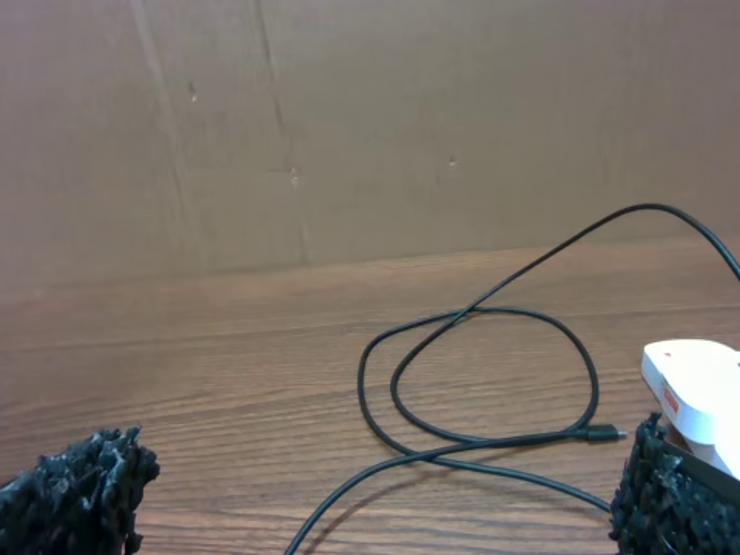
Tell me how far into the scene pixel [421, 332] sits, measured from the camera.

around 475 mm

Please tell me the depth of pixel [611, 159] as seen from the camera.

around 563 mm

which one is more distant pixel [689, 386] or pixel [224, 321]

pixel [224, 321]

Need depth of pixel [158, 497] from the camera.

around 337 mm

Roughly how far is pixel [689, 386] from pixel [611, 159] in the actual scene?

around 353 mm

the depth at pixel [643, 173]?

around 564 mm

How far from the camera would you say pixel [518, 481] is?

around 306 mm

